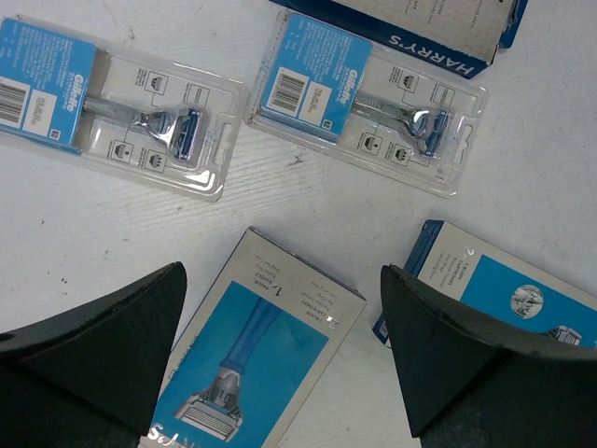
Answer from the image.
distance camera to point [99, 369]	85 millimeters
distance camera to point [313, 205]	316 millimeters
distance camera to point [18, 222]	297 millimeters
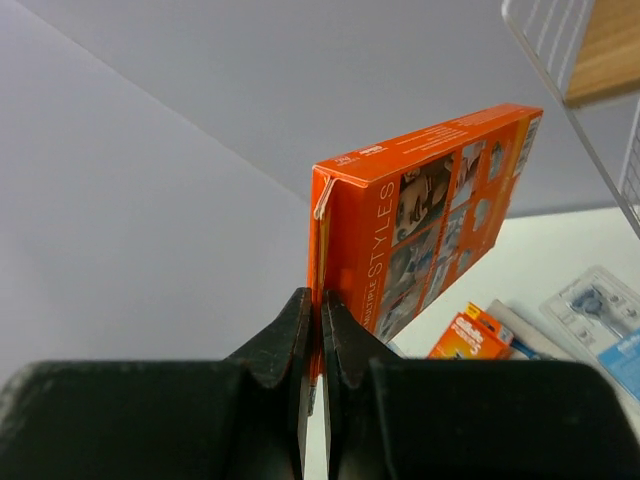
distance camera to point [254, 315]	933 millimeters
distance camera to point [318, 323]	127 millimeters
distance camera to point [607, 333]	512 millimeters
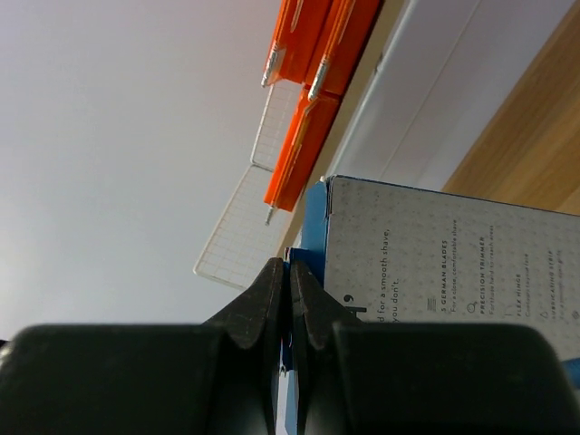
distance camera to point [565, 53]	290 millimeters
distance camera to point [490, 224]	153 millimeters
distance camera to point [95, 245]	641 millimeters
